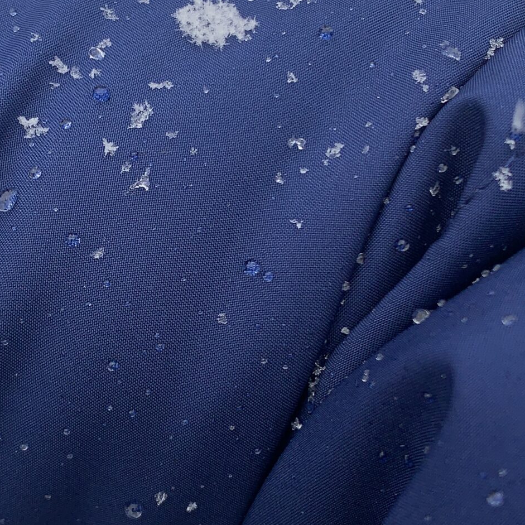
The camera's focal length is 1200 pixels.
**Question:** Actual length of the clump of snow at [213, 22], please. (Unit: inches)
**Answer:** In the real world, the longest dimension of the clump of snow at [213, 22] is about 0.6 in.

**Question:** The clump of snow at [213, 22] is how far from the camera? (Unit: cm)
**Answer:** In this image, the depth of the clump of snow at [213, 22] is roughly 22.0 cm.

